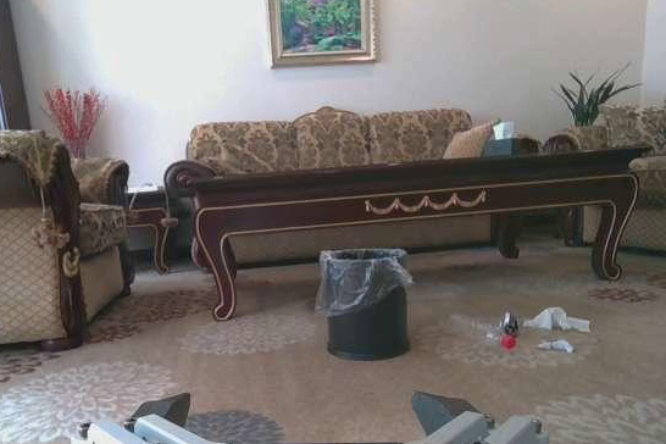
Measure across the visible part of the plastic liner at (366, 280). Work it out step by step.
True size ≈ 22.3 cm
Edge pixels: (321, 284), (411, 277)
Size in the image = √((411 - 321)² + (284 - 277)²) = 90 px
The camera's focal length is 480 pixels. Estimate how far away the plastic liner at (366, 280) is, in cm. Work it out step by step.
Depth = focal length · true size / size in the image = 480 · 22.3 / 90 = 118.9 cm
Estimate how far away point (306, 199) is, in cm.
168.0
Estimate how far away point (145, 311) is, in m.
1.959
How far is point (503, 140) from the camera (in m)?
2.038
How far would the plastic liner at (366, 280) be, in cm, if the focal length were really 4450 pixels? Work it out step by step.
Depth = focal length · true size / size in the image = 4450 · 22.3 / 90 = 1102.6 cm
